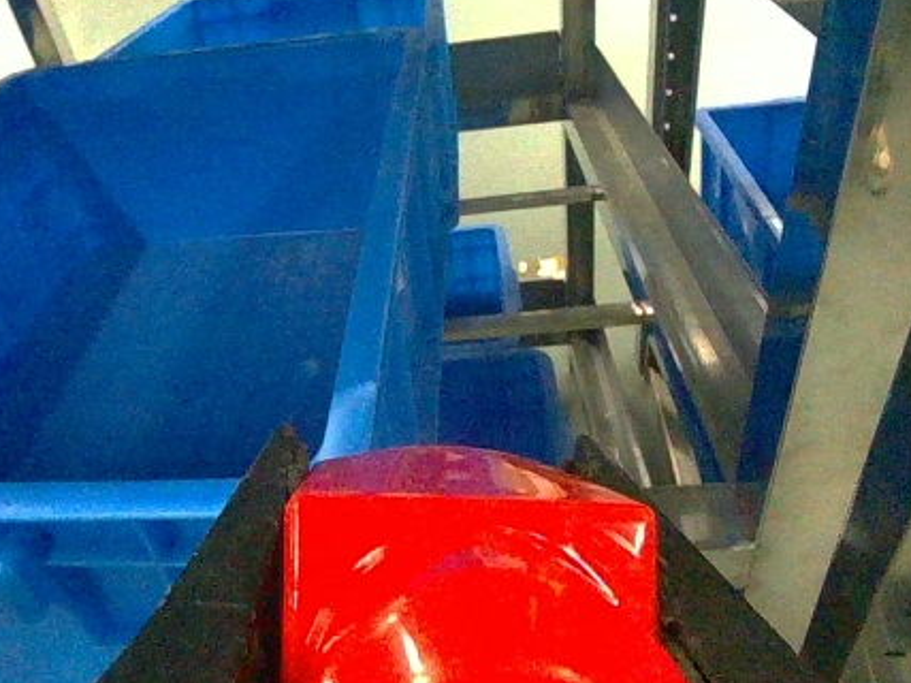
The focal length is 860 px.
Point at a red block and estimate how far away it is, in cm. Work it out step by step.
Pixel: (481, 617)
Opposite edges: (282, 600), (658, 600)
Size in pixels = 658 − 282 = 376 px
Actual size ≈ 3.0 cm
Distance = focal length × actual size ÷ size in pixels = 860 × 3.0 ÷ 376 = 6.9 cm
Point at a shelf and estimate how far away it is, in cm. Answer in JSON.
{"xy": [875, 223], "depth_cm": 28.1}
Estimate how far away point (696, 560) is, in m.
0.074
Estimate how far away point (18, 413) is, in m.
0.566
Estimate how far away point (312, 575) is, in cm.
6.9
